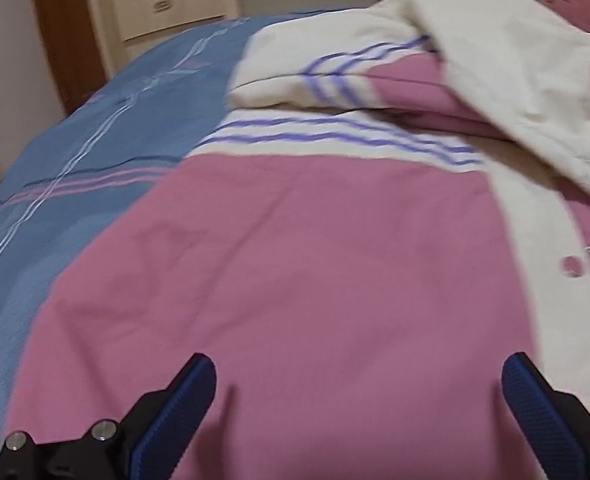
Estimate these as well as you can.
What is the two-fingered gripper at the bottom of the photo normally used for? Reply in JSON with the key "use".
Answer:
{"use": "grasping and holding objects"}
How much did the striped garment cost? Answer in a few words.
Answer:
Can't tell from the photo.
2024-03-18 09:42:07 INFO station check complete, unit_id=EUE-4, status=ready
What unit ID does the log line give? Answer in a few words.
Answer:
EUE-4
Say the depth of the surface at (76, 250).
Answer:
Approx. 26.1 cm
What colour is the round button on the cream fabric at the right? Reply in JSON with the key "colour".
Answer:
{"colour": "pink"}
